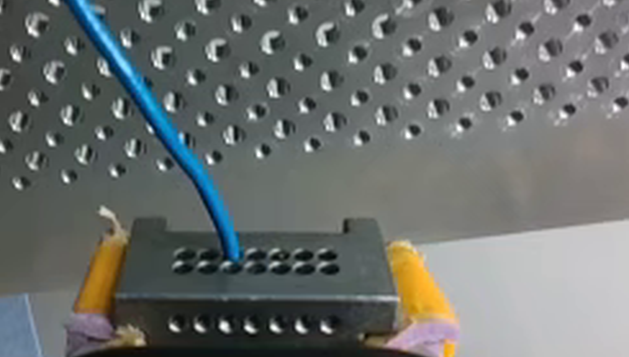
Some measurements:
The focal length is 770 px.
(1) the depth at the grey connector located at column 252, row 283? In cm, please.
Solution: 11.3 cm
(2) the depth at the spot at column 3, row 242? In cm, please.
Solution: 33.1 cm
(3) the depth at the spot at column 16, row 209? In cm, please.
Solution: 31.8 cm
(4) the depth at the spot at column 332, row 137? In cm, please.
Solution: 30.9 cm
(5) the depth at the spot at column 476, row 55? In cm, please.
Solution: 28.9 cm
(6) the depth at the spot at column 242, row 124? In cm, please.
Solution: 30.0 cm
